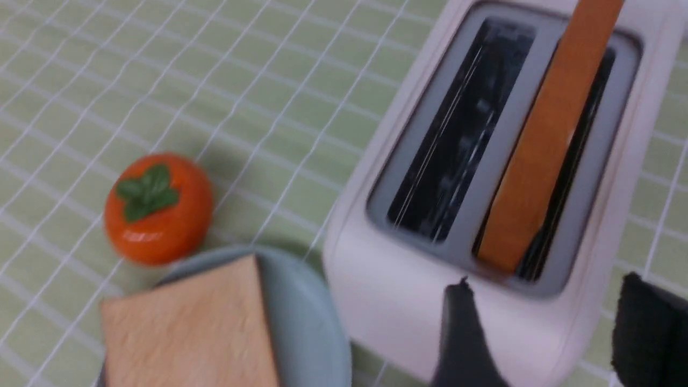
1. Camera-to-spot at pixel (431, 85) range? [m] Roughly is fine. Answer in JSON.
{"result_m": 0.27}
2. Judging by depth only, is the standing slice at (543, 150) nearer to the viewer than the spot at pixel (74, 283)? Answer in JSON.
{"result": true}
3. Looking at this photo, what's the depth of the spot at pixel (81, 331)? [m] Roughly is fine. Answer in JSON.
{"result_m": 0.43}
